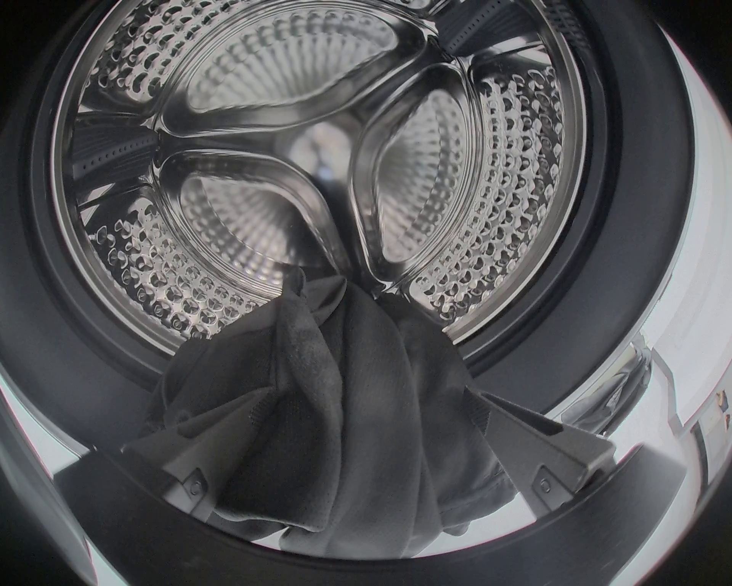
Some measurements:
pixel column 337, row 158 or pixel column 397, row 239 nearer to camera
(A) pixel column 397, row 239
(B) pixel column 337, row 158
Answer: B
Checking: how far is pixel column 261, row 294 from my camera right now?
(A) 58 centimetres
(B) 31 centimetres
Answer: B
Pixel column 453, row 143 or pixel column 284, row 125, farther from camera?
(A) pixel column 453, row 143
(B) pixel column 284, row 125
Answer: A
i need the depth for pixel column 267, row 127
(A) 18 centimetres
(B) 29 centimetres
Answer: A
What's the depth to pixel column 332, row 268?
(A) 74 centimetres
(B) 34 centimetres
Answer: B
